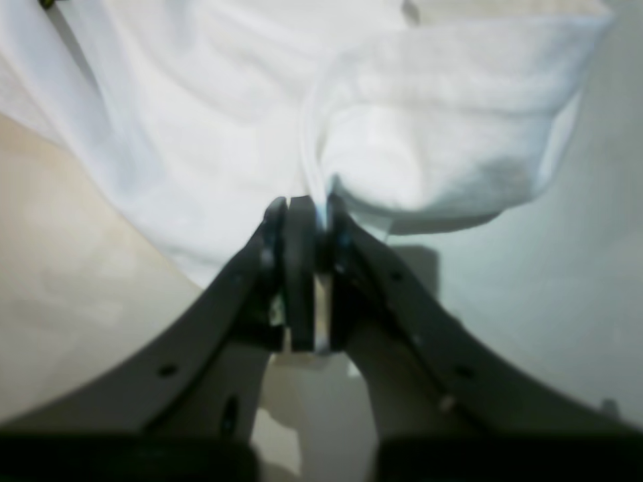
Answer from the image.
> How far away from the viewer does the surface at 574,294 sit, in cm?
about 14.8 cm
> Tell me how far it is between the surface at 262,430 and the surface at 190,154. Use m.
about 0.143 m
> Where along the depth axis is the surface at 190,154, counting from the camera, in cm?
about 17.9 cm
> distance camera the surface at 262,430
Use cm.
about 19.1 cm
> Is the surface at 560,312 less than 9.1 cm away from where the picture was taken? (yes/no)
no
